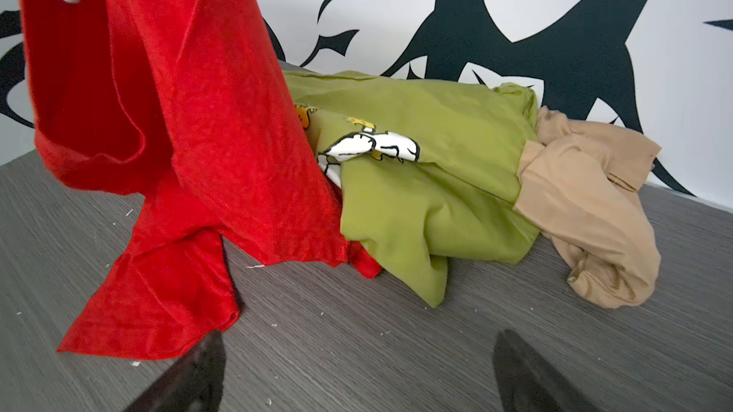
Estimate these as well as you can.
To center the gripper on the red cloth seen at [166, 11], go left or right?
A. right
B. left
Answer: B
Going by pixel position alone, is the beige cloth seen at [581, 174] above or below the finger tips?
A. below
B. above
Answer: B
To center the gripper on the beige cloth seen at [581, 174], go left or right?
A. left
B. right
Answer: B
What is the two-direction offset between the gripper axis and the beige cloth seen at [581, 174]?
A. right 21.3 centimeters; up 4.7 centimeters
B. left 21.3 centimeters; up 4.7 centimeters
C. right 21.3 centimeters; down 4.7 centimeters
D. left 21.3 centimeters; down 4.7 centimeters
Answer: C
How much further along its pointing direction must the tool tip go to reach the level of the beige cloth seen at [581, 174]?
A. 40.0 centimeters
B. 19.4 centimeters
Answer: B
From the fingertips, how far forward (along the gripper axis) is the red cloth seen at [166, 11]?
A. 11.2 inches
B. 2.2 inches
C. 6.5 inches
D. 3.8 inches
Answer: D
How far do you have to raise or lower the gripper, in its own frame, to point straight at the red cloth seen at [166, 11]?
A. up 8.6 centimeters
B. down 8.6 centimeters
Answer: A
